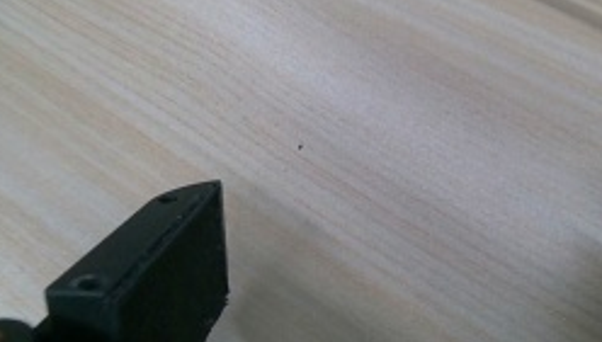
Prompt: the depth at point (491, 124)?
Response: Close to 11.3 cm.

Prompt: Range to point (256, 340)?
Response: The camera is 10.6 cm from point (256, 340).

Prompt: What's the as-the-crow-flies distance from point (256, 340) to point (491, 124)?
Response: About 6.8 cm apart.

